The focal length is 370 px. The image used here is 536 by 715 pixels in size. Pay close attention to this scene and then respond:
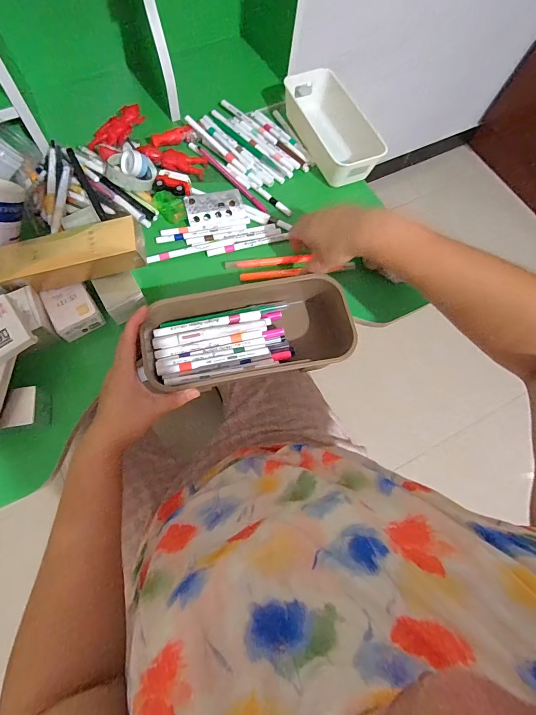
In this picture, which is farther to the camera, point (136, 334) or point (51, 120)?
point (51, 120)

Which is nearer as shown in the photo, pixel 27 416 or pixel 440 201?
pixel 27 416

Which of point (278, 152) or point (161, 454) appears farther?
point (161, 454)

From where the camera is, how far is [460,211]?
1.39 m

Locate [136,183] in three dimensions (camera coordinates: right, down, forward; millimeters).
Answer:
(-201, -266, 520)

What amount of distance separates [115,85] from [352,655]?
33.27 inches

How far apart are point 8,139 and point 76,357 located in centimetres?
33.4

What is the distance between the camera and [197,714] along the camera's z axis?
23.7 centimetres

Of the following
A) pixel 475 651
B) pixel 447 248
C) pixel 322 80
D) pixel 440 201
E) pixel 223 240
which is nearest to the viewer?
pixel 475 651

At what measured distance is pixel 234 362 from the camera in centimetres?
45.6

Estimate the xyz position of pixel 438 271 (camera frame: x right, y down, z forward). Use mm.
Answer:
(167, -88, 372)

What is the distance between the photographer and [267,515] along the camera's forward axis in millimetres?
379

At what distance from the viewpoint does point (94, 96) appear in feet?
2.02

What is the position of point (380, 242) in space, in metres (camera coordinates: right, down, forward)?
(0.116, -0.122, 0.383)

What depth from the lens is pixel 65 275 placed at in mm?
447

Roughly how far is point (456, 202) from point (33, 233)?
1.41m

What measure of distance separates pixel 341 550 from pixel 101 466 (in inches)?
9.81

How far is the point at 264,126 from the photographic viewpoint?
1.909 ft

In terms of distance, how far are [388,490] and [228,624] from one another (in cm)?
16.0

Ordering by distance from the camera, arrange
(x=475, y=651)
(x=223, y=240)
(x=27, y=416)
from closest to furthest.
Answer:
(x=475, y=651) < (x=27, y=416) < (x=223, y=240)

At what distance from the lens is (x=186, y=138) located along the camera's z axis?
22.36 inches

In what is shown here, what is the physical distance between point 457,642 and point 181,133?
26.08 inches

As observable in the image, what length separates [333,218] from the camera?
418mm
